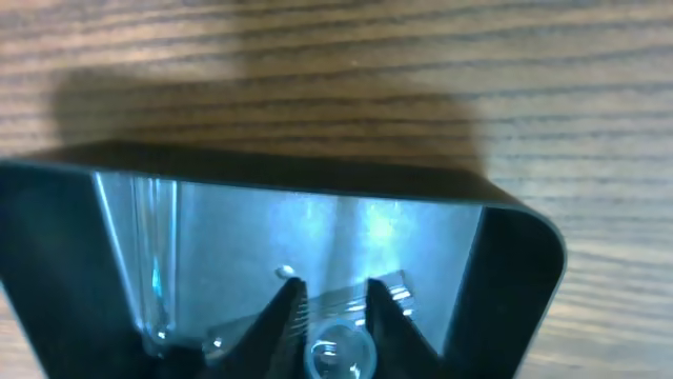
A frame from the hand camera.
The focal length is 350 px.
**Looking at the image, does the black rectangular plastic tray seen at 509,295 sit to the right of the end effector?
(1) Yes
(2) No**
(1) Yes

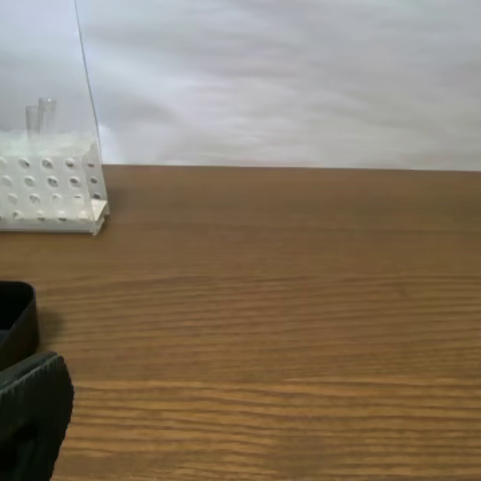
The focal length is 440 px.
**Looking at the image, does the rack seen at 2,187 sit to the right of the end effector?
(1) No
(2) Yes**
(1) No

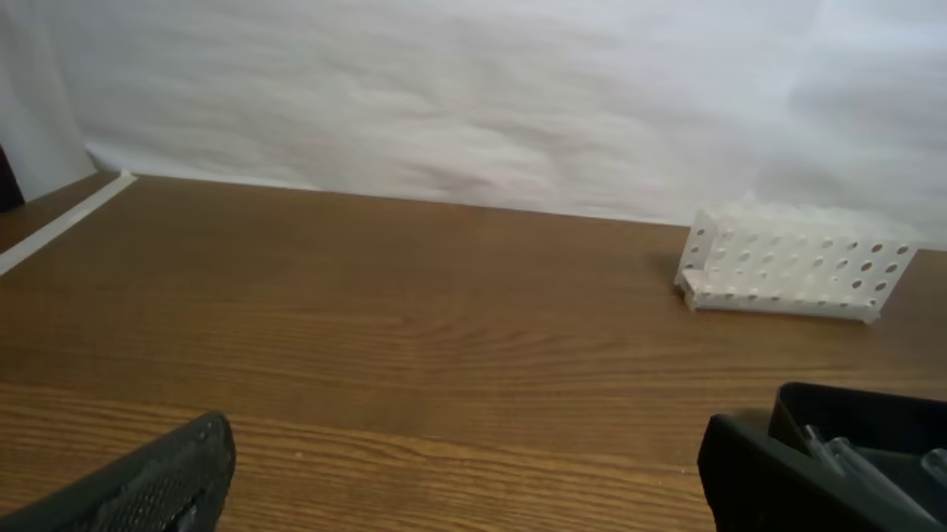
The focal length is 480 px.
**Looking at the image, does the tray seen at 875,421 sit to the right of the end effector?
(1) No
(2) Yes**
(2) Yes

